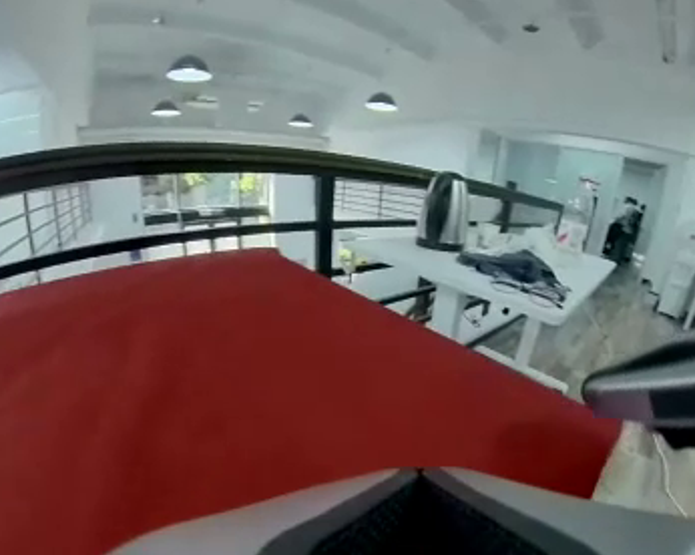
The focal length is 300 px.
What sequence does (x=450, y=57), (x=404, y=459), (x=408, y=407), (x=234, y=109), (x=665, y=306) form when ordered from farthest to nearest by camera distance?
(x=234, y=109) > (x=450, y=57) > (x=665, y=306) > (x=408, y=407) > (x=404, y=459)

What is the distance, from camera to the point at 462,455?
0.625 ft

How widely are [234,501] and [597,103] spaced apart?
5.562 m

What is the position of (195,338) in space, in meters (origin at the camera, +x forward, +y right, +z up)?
(0.359, -0.186, -0.070)

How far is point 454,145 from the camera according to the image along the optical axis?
542.7 cm

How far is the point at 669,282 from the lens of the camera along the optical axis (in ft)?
8.727

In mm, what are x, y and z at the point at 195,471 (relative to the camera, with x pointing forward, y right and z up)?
(181, -110, -128)

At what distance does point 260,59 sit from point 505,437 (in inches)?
278.91

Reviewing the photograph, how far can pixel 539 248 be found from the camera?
71.3cm

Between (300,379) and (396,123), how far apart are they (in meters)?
6.853

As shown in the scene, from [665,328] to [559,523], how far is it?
4.275 m

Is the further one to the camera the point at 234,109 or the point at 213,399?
the point at 234,109

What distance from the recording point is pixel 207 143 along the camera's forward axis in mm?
777

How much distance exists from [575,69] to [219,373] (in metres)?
5.659

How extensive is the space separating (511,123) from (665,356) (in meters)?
5.636

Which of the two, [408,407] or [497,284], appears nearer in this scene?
[408,407]

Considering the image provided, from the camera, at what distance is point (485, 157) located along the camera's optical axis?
5.612 m

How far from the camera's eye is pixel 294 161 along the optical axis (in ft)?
3.009

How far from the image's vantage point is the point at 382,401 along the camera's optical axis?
0.253 m

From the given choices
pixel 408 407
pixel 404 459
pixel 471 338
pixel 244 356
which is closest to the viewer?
pixel 404 459

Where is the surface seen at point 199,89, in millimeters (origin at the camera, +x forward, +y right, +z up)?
(5868, -3149, 3895)

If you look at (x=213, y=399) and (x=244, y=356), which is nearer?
(x=213, y=399)

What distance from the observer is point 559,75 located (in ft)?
11.786
